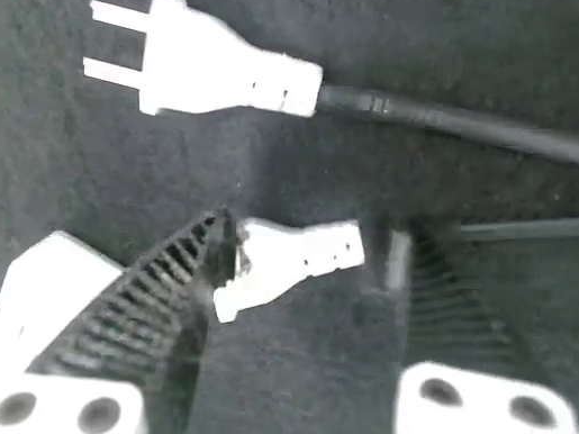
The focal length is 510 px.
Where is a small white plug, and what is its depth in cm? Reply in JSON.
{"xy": [293, 258], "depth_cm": 13.5}
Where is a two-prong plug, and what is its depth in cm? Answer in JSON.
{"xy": [202, 72], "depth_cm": 12.3}
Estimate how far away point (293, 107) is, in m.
0.122
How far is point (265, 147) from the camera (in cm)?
13.0
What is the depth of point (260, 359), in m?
0.152
